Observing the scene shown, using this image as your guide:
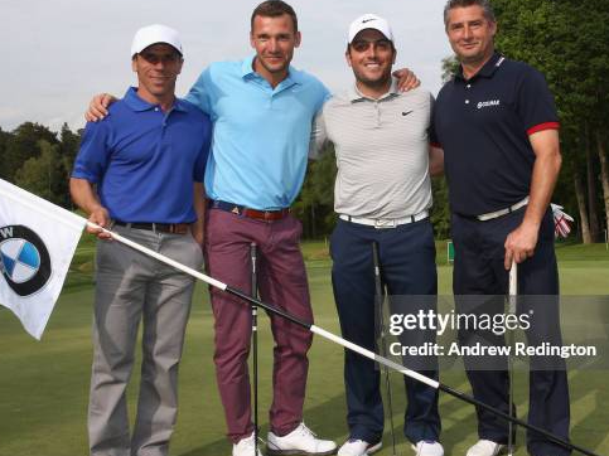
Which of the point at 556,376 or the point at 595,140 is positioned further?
the point at 595,140

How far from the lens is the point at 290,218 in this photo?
4.66 metres

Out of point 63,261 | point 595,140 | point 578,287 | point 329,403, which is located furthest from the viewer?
point 595,140

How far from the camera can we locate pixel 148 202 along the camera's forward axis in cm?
415

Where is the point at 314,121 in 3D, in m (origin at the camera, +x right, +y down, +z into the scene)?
(0.06, -0.62, 4.71)

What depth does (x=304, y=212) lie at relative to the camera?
63839 mm

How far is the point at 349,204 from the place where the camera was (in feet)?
14.8

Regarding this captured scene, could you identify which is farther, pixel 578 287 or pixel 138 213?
pixel 578 287

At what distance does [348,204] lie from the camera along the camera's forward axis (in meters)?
4.51

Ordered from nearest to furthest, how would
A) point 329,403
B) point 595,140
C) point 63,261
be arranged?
point 63,261
point 329,403
point 595,140

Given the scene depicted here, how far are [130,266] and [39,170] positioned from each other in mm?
78294

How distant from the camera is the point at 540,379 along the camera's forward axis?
427 cm

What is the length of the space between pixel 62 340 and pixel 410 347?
4.54m

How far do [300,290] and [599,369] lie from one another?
3.02m

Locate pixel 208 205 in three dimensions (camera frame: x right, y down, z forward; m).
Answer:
(-0.55, -0.13, 4.59)

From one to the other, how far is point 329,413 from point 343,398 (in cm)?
40

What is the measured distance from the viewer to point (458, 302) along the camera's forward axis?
4.47 m

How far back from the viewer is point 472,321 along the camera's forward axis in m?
4.44

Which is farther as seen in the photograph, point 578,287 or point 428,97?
point 578,287

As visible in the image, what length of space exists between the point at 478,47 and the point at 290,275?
5.36 feet

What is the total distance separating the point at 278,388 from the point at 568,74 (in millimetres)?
30477

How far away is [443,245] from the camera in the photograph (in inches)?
1255

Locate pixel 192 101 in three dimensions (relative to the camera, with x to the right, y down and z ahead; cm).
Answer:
(-64, -73, 460)
